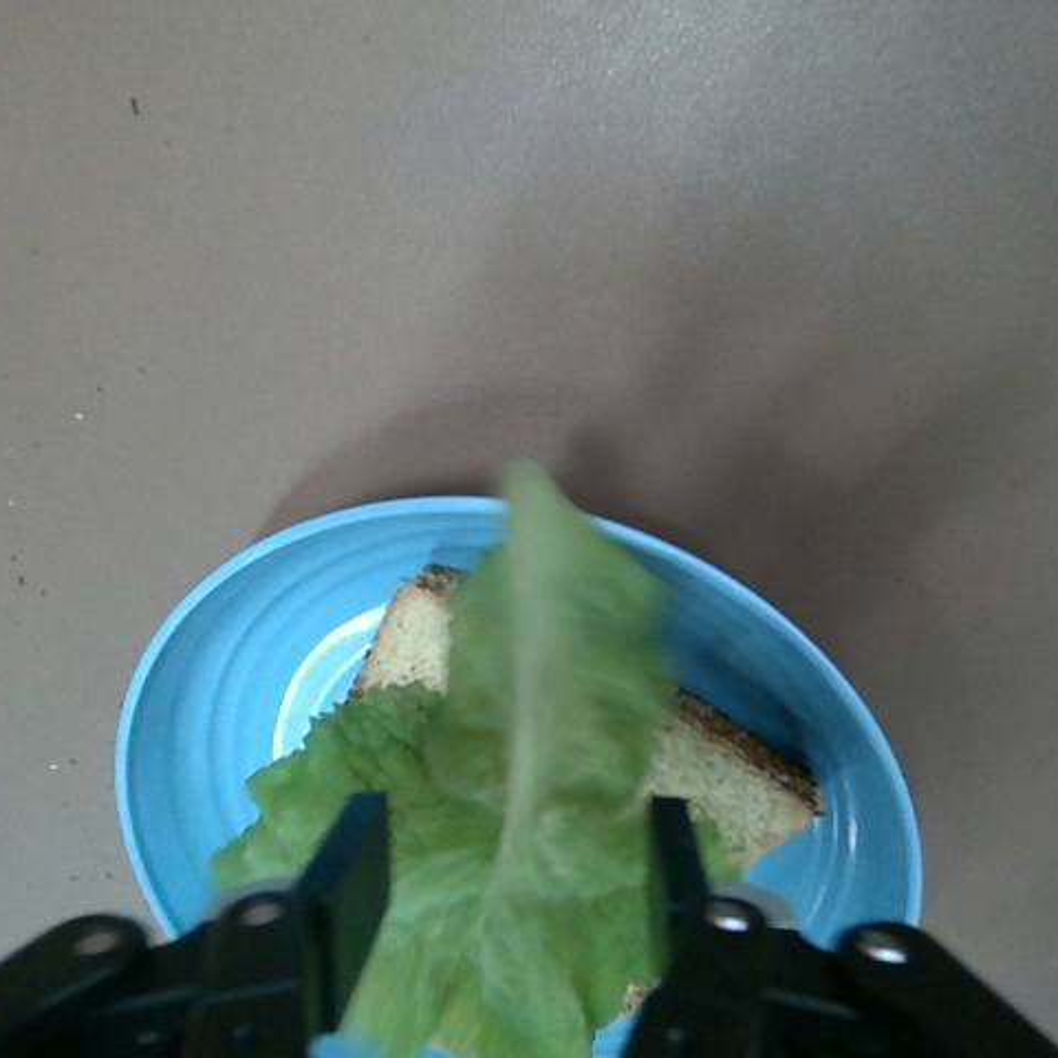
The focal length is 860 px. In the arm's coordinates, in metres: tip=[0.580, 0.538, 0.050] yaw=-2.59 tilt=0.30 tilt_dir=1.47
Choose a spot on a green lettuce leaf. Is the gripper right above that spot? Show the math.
Green lettuce leaf: pixel (530, 750)
Going straight down, the gripper lands at: (522, 843)
Gap right in the picture ≈ 0.003 m
Gap up in the picture ≈ 0.024 m
Picture right, in the arm's axes = (cos(yaw), sin(yaw)) = (cos(-2.59), sin(-2.59)) = (-0.852, -0.524)
Picture up, in the arm's axes = (-sin(yaw), cos(yaw)) = (0.524, -0.852)
Move = gap right · picture right + gap up · picture up = 0.003 · (-0.852, -0.524) + 0.024 · (0.524, -0.852) = (0.010, -0.022) m
New position = tip + move = (0.580, 0.538) + (0.010, -0.022) = (0.590, 0.516) m
Distance to move = √(0.010² + (-0.022)²) = 0.024 m
Lined up (within 0.02 m)? 0.024 ≥ 0.02, so no
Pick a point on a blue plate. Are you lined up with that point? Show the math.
Blue plate: pixel (199, 728)
Going straight down, the gripper lands at: (522, 843)
Gap right in the picture ≈ -0.093 m
Gap up in the picture ≈ -0.008 m, after correcting for the viewing angle (in raw pixels, the point is above the landing spot)
Picture right, in the arm's axes = (cos(yaw), sin(yaw)) = (cos(-2.59), sin(-2.59)) = (-0.852, -0.524)
Picture up, in the arm's axes = (-sin(yaw), cos(yaw)) = (0.524, -0.852)
Move = gap right · picture right + gap up · picture up = -0.093 · (-0.852, -0.524) + (-0.008) · (0.524, -0.852) = (0.075, 0.056) m
New position = tip + move = (0.580, 0.538) + (0.075, 0.056) = (0.655, 0.594) m
Distance to move = √(0.075² + 0.056²) = 0.094 m
Lined up (within 0.02 m)? 0.094 ≥ 0.02, so no
